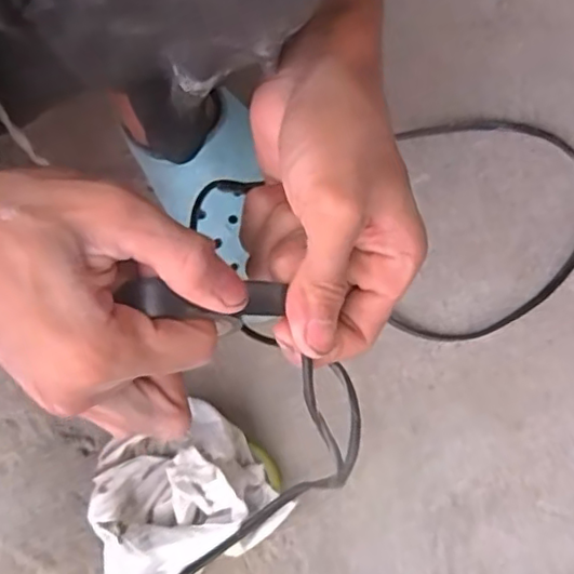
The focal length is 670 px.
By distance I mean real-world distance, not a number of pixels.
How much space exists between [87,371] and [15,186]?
69 mm

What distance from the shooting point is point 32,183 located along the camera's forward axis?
0.782ft

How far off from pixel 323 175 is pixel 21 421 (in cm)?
43.8

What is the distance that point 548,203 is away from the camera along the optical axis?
541mm

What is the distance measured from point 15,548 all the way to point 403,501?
312 mm

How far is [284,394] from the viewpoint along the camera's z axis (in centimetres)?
54.4

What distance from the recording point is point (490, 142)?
0.553m

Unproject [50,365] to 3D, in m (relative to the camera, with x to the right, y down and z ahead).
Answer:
(-0.079, 0.026, 0.232)

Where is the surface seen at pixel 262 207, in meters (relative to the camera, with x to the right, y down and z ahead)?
(-0.011, -0.036, 0.300)

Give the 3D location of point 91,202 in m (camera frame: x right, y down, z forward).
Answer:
(-0.068, -0.030, 0.238)

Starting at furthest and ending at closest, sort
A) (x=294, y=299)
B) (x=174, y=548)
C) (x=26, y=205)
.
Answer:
(x=174, y=548)
(x=294, y=299)
(x=26, y=205)

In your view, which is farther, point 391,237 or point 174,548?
point 174,548

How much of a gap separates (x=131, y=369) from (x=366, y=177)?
4.36 inches

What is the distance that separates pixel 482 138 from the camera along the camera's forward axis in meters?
0.554

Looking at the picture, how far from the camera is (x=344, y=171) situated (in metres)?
0.251

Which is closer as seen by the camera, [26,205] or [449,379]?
[26,205]

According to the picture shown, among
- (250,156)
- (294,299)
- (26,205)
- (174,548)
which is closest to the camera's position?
(26,205)

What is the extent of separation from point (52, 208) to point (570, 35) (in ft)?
1.664

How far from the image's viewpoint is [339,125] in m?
0.253

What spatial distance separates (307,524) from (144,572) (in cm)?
12.1

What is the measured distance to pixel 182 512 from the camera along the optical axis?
489 millimetres

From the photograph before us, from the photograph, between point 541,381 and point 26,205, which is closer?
point 26,205

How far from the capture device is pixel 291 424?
539mm
